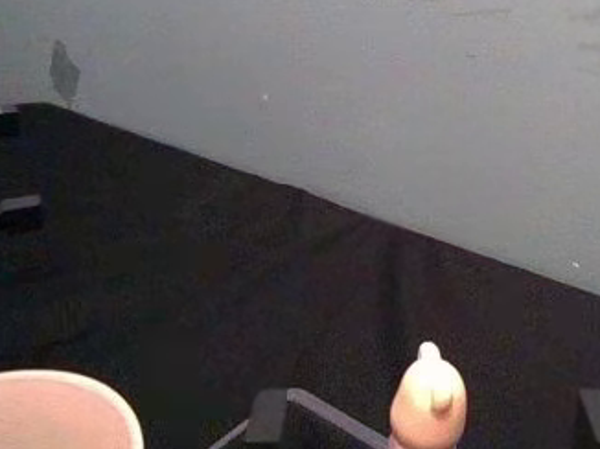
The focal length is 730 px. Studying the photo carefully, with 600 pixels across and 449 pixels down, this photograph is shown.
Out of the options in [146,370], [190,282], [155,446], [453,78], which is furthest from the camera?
[190,282]

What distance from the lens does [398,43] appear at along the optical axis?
49.1cm

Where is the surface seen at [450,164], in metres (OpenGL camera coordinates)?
(0.106, 0.042, -0.502)

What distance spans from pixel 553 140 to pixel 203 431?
0.263 m

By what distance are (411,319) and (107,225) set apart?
0.274 metres

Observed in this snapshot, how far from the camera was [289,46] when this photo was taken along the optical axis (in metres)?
0.569

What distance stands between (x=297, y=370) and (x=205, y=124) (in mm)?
340

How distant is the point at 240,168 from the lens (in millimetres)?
683

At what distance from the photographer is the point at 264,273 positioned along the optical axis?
510mm

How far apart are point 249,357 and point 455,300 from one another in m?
0.132

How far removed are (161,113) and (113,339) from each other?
33.0 centimetres

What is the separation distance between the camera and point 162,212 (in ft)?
1.998

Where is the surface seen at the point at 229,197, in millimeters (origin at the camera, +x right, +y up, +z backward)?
(-57, 23, -620)

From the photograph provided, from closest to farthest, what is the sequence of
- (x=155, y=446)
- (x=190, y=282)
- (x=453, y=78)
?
(x=155, y=446) < (x=453, y=78) < (x=190, y=282)

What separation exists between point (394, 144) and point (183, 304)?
7.37 inches

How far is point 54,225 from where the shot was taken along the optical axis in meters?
0.611

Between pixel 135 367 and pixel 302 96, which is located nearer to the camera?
pixel 135 367

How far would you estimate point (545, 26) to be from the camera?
0.407 meters

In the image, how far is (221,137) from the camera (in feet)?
2.237

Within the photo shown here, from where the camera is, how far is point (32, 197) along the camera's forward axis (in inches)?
15.30

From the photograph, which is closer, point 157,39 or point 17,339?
point 17,339

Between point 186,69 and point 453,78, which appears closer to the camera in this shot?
point 453,78

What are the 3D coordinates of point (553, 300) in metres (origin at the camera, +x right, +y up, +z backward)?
(0.159, -0.048, -0.442)
